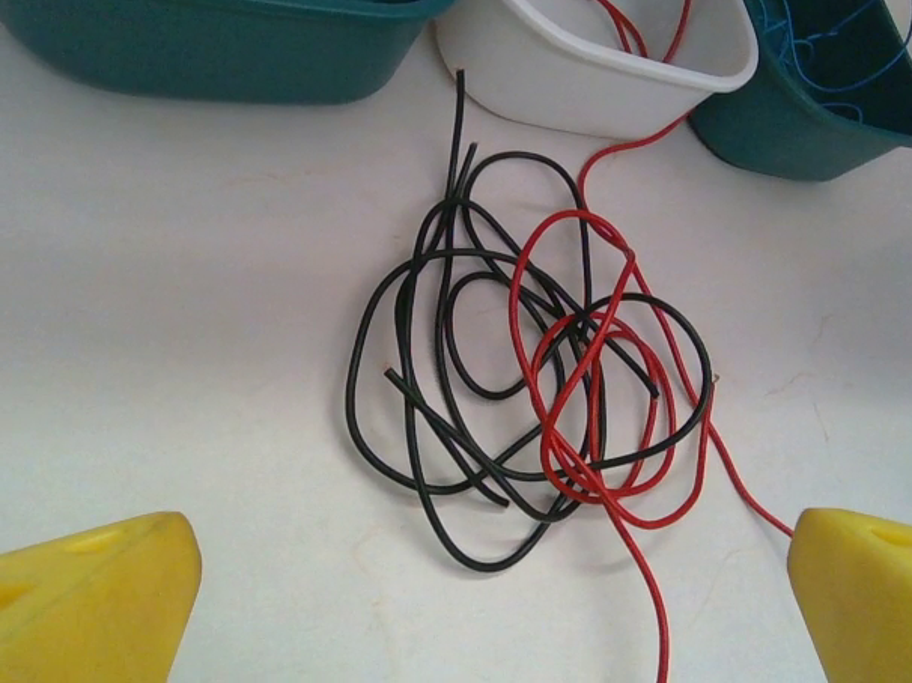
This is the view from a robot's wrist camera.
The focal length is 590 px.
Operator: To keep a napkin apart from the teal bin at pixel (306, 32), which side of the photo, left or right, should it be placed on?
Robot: right
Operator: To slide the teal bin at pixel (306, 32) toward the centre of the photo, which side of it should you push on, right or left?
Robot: left
